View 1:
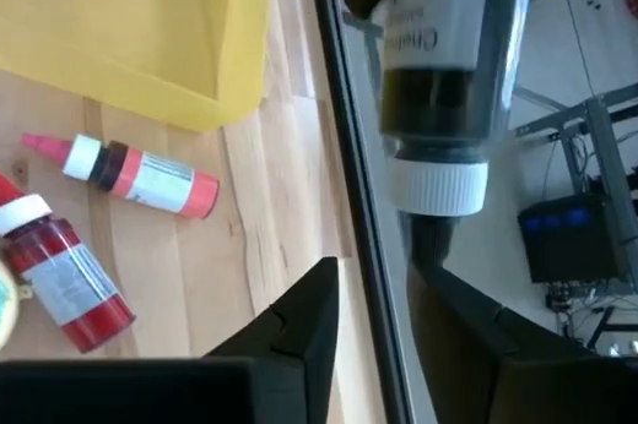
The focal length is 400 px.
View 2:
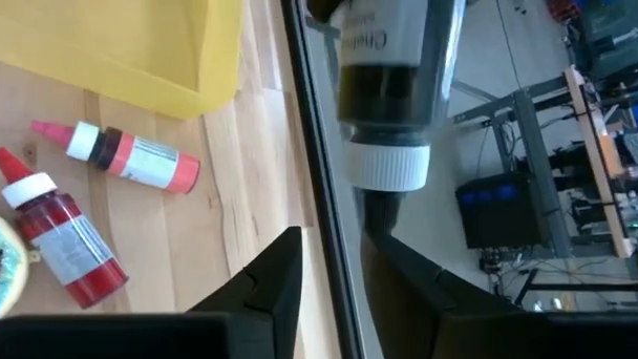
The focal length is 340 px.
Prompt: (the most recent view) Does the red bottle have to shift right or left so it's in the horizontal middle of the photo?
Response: right

